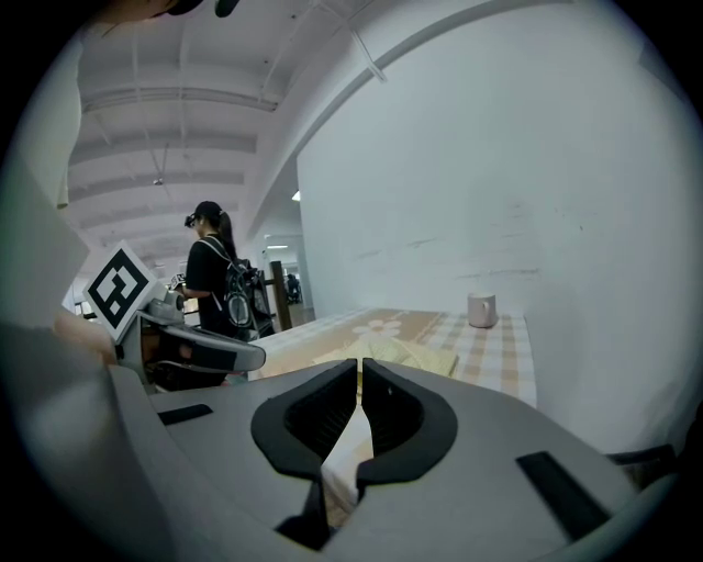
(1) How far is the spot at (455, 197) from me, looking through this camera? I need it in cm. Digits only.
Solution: 50.8
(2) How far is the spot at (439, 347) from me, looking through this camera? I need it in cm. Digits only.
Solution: 36.1
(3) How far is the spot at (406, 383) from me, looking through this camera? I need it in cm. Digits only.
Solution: 6.6
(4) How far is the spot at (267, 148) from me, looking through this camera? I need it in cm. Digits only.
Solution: 187.6
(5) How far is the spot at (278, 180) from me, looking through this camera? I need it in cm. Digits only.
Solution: 166.9
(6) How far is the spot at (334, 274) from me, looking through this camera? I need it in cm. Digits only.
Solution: 108.9
